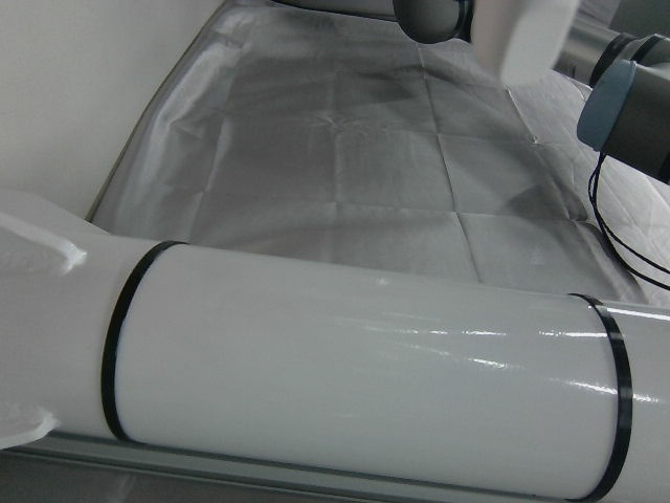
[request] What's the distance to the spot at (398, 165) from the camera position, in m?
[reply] 0.772 m
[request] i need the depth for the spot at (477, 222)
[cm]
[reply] 69.3 cm
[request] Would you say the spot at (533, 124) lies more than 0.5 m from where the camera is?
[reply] yes
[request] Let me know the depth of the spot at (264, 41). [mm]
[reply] 1014 mm
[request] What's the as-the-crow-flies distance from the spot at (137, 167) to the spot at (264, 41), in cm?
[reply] 49.4 cm
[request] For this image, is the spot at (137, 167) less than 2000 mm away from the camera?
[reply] yes
